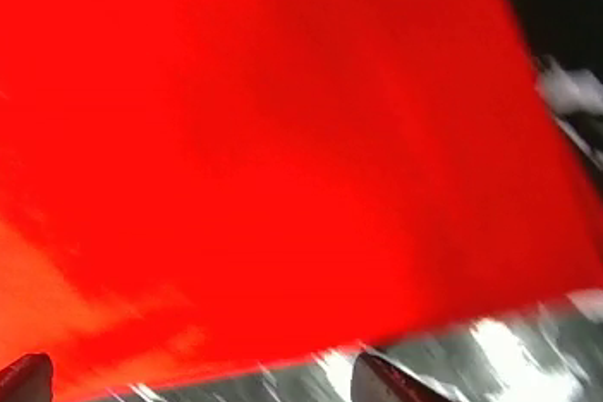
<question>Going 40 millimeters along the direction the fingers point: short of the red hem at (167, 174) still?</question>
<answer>Nope.</answer>
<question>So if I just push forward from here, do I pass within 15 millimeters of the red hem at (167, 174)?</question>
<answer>Nope.</answer>
